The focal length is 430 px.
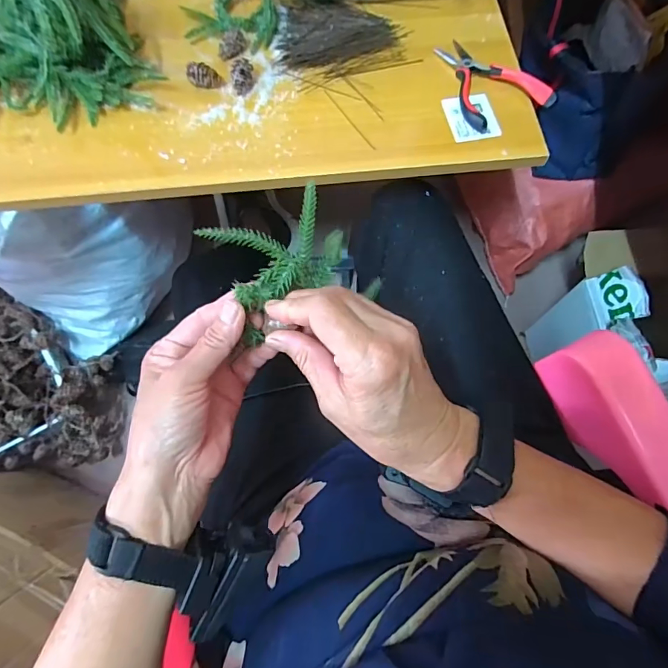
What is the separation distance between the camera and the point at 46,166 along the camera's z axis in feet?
1.43

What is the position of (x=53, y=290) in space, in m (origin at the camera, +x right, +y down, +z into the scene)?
(-0.466, -0.072, 0.712)

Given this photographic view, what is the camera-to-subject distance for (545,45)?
2.044 ft

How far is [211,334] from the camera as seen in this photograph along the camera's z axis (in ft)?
0.86

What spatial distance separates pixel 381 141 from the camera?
0.45 metres

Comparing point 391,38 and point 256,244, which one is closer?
point 256,244

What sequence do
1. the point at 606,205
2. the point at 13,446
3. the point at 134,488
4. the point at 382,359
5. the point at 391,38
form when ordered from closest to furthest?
the point at 382,359
the point at 134,488
the point at 391,38
the point at 13,446
the point at 606,205

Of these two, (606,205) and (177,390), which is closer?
(177,390)

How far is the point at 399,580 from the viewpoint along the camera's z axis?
0.25 metres

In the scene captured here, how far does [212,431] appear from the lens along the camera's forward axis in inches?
10.58

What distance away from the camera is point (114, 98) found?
1.455 ft

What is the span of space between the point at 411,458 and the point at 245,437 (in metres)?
0.23

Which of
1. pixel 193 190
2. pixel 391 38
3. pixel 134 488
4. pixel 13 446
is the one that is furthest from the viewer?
pixel 13 446

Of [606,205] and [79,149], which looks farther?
[606,205]

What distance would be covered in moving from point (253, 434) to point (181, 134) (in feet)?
1.04

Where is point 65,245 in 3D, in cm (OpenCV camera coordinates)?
(-40.9, -13.4, 65.0)

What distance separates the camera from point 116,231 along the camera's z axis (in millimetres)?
688

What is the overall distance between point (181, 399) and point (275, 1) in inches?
19.97

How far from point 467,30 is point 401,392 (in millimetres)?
481

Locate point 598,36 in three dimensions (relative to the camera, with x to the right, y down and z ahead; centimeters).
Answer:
(42.3, -47.6, 68.4)

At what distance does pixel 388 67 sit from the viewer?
0.47 meters

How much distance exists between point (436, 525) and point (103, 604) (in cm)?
20.2

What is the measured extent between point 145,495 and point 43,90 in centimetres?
43.9
